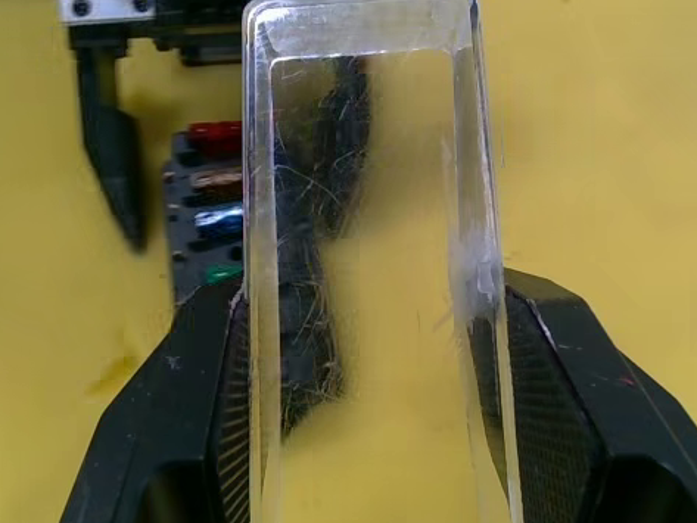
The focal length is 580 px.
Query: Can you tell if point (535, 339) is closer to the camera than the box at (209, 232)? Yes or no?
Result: yes
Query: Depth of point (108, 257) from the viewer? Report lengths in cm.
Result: It's about 20.3 cm away.
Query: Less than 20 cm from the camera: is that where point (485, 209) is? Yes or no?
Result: yes
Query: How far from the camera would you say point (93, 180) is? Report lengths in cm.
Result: 21.0 cm or so.
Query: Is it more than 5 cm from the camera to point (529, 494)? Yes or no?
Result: yes
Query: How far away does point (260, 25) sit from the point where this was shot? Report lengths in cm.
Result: Maybe 9.6 cm.
